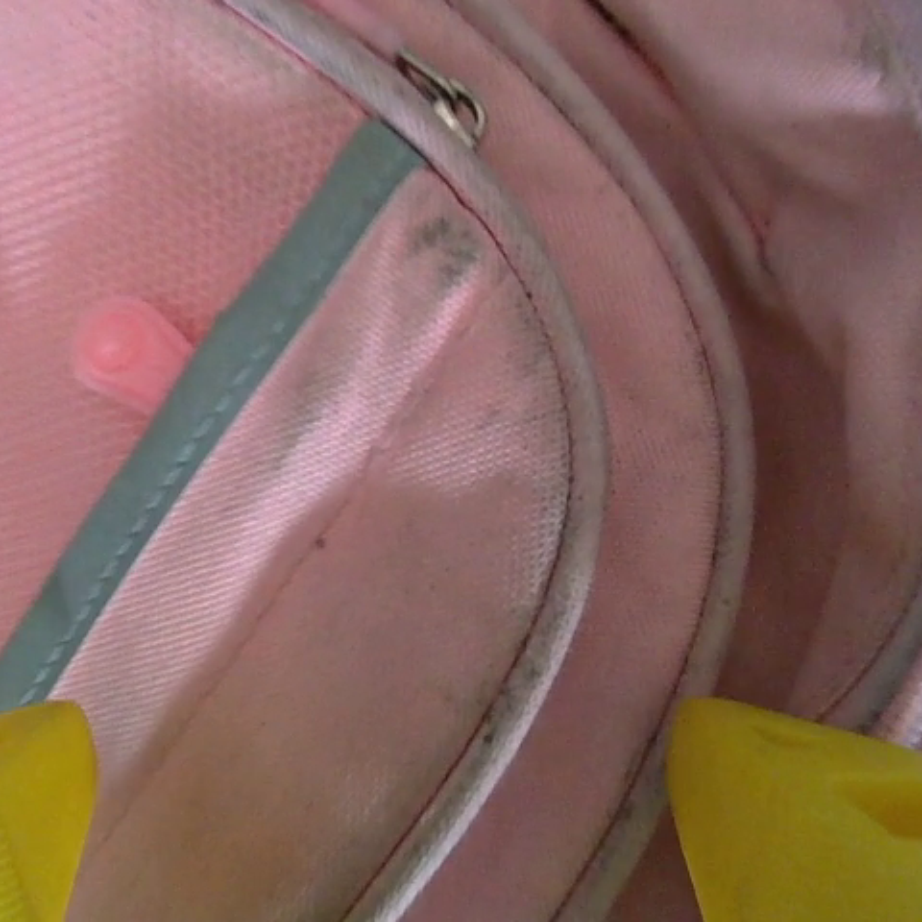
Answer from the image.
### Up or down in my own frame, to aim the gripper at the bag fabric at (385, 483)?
up

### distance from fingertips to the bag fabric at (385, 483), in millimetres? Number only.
32

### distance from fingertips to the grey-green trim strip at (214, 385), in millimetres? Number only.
48

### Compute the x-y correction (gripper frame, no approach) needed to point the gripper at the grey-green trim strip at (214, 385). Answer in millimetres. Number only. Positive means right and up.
(-20, 40)

